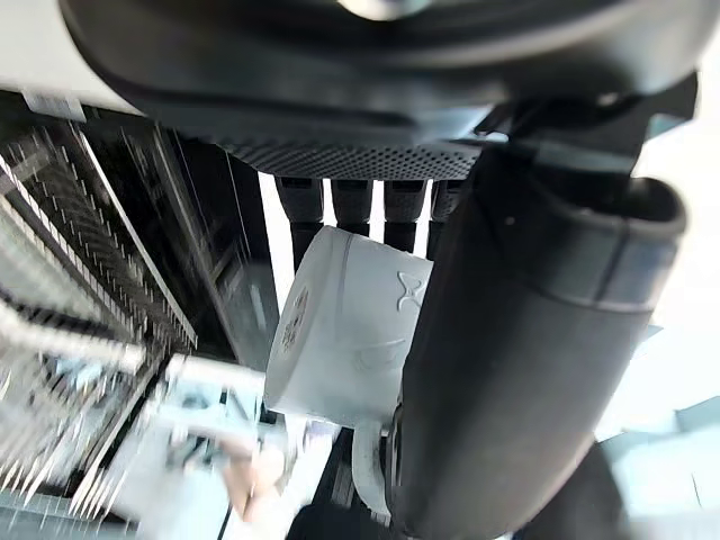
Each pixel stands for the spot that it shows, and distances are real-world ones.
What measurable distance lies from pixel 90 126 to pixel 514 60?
0.428 m

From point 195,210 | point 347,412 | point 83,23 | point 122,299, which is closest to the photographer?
point 83,23

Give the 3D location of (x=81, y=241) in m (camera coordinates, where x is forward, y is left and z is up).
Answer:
(0.471, 0.414, 0.063)

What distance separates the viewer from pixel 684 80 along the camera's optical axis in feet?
0.140

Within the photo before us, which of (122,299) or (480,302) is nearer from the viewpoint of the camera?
(480,302)

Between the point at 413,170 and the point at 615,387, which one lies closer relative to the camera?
the point at 615,387

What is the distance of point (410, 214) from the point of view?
0.138 metres

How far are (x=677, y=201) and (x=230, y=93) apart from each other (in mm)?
63

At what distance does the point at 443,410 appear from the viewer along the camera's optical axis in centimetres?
6.0

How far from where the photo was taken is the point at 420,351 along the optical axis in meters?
0.064

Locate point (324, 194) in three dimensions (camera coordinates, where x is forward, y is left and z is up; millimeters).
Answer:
(123, 19, 34)

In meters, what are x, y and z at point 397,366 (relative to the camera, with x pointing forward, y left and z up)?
(0.098, -0.007, -0.023)

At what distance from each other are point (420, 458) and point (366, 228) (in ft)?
0.320

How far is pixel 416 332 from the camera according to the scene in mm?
67

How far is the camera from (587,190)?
0.044m

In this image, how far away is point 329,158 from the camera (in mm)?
78

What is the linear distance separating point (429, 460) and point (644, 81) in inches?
2.69

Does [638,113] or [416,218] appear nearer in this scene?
[638,113]

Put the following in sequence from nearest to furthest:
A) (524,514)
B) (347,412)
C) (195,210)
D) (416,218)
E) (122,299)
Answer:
(524,514) < (347,412) < (416,218) < (195,210) < (122,299)

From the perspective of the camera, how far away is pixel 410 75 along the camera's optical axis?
4.3 cm

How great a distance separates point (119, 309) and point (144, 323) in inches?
1.90

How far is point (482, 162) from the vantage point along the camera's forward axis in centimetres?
5.3

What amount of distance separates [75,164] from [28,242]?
0.733ft
